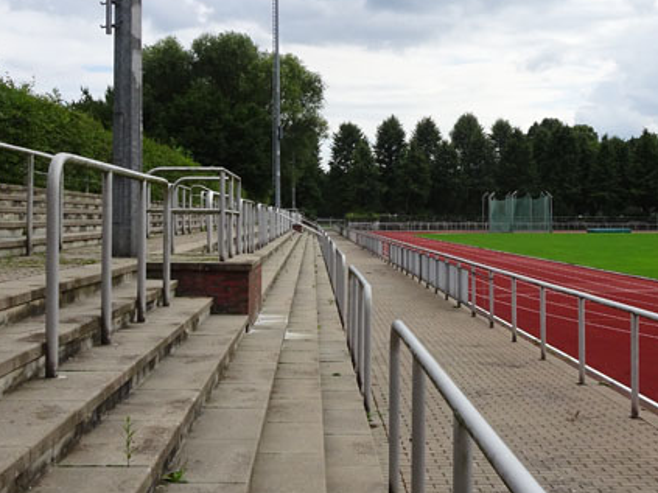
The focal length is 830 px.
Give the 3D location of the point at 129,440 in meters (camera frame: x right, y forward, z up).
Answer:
(-0.81, 3.47, -0.79)

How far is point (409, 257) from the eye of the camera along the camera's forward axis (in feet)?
76.7

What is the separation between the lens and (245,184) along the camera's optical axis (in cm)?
6145

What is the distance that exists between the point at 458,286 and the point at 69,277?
11215 mm

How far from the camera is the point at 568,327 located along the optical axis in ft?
42.8

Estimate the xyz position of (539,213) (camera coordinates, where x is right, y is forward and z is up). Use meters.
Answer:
(19.53, 76.11, 3.05)

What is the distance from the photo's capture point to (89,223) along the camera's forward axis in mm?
12881

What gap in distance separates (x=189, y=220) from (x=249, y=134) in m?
42.8

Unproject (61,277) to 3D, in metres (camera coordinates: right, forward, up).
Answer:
(-1.76, 5.57, -0.20)

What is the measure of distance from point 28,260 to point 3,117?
676 centimetres

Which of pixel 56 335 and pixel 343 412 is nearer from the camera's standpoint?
pixel 56 335

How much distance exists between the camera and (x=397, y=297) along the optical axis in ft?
57.8

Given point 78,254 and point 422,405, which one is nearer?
point 422,405

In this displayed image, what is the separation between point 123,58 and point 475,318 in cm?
826

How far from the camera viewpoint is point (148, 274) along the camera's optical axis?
26.0 feet

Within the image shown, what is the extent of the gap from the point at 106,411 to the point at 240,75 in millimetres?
62901

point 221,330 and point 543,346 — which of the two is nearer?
point 221,330

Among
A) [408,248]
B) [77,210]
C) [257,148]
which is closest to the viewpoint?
[77,210]

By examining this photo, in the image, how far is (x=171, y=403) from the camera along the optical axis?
4168mm

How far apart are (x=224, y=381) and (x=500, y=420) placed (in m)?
2.61

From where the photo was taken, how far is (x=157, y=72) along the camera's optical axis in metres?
66.0

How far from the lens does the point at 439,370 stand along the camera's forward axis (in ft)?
10.4

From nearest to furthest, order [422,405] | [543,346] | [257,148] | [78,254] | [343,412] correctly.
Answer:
[422,405] < [343,412] < [78,254] < [543,346] < [257,148]
